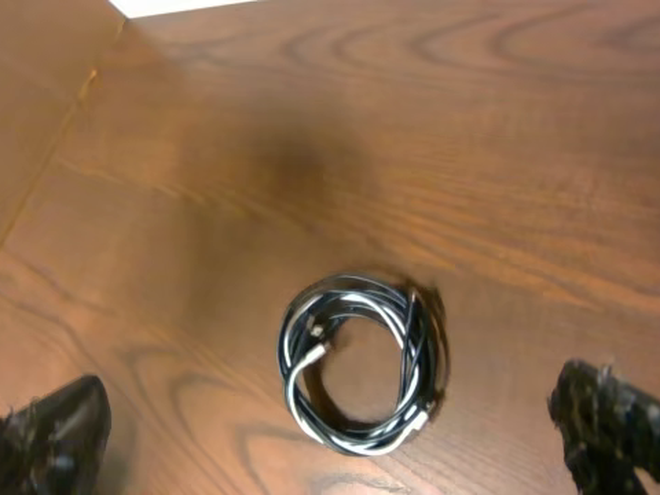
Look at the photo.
Q1. How far does the camera sit from the surface at (233, 117) (centimeters)? Leave out the unit.
A1. 62.0

Q2. In this picture, how far from the camera is the surface at (227, 24) (centimeters)? Leave out the unit.
A2. 71.5

Q3. Of the surface at (299, 444) and the surface at (205, 396), which lies nearer to the camera?
A3. surface at (299, 444)

